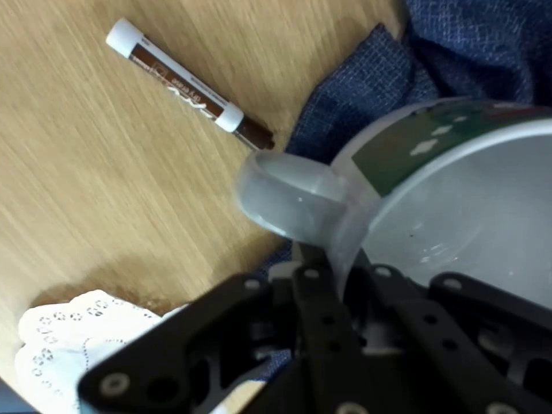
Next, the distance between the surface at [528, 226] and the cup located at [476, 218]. 0.8 in.
